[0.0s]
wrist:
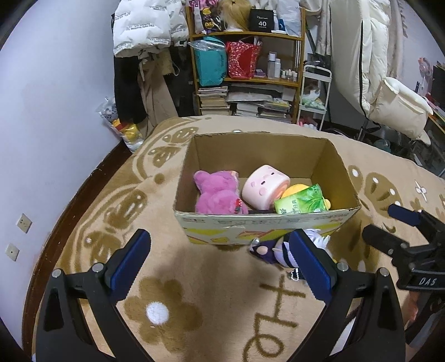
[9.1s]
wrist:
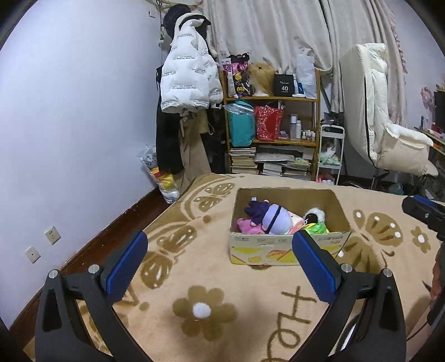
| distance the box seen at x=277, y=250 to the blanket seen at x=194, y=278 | 18.1 cm |
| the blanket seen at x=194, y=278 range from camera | 31.8 cm |
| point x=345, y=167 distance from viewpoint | 126.5 cm |
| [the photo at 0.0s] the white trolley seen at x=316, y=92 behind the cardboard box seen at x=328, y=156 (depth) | 64.1 cm |
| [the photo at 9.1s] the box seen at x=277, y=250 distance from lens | 29.5 cm |
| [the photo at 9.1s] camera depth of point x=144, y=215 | 129.0 cm |
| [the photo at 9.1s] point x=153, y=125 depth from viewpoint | 126.6 cm |
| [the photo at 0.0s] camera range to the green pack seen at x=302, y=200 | 22.0 cm |
